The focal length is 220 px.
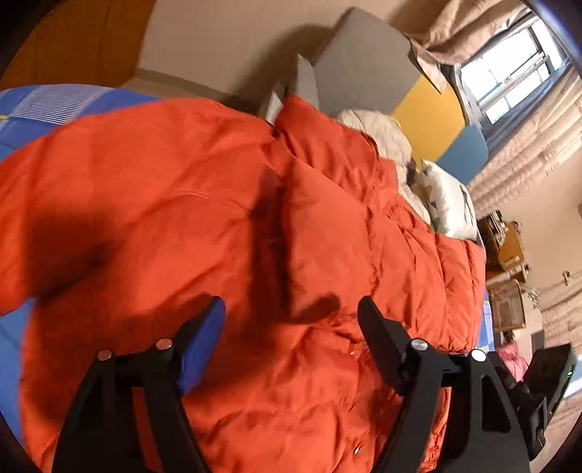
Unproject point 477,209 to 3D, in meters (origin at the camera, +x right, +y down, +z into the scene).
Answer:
(1.491, -0.281, 1.331)

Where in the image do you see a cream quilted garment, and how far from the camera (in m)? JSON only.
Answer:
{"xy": [385, 134], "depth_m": 0.676}

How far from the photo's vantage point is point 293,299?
4.73 inches

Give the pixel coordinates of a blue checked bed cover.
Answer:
(50, 106)

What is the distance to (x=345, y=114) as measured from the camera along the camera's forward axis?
23.60 inches

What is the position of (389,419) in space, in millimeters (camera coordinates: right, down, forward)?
(83, 148, 133)

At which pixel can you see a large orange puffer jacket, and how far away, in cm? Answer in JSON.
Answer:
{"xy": [204, 218], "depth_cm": 14.1}

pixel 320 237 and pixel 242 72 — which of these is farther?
pixel 242 72

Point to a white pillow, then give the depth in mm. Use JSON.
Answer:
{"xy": [451, 203], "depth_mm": 709}

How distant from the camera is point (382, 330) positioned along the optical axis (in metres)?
0.087

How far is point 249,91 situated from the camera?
1011 mm

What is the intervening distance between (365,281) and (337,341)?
4.8 centimetres

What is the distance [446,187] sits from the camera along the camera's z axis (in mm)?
713

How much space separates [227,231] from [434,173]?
0.880m

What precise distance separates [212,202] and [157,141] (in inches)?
3.03

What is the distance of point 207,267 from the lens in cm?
12.5

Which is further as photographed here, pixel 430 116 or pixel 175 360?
pixel 430 116

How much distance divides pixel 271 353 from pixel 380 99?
96.0 centimetres

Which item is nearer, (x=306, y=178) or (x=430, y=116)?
(x=306, y=178)

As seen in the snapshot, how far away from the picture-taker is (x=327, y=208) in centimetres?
15.5

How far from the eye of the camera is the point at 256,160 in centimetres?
19.3
